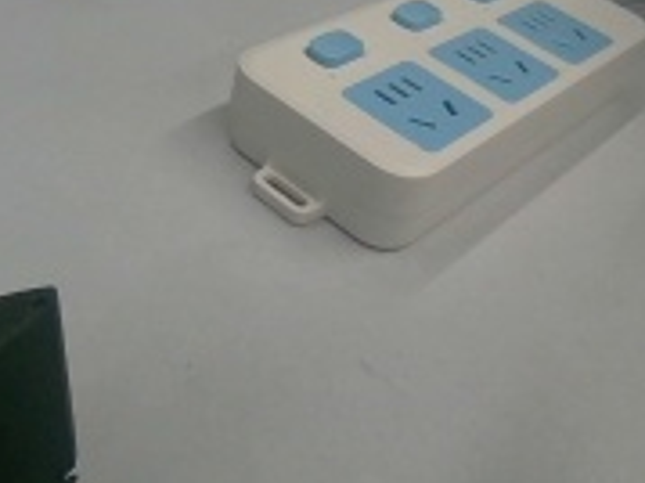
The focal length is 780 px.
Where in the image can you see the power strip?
(441,91)

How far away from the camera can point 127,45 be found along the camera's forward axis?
27.9cm

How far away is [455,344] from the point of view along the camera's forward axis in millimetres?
203

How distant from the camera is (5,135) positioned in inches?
9.22

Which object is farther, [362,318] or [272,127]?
[272,127]

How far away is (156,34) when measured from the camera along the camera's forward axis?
286 mm

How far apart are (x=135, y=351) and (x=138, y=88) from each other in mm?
107

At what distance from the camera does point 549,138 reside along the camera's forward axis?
267mm

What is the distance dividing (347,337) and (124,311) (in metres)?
0.06

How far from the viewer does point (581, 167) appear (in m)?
0.27

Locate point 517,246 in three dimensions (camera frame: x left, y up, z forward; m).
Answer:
(-0.060, -0.002, 0.236)

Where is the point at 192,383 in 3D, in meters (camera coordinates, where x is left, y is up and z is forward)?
(0.030, -0.033, 0.183)

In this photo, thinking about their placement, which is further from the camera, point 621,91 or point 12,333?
point 621,91

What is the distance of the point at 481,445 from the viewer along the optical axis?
182 millimetres

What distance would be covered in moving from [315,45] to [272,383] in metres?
0.11

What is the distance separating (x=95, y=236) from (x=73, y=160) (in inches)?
1.23

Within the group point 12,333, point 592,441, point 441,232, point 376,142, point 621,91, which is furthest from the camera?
point 621,91

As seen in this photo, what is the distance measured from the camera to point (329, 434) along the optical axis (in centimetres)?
17.8
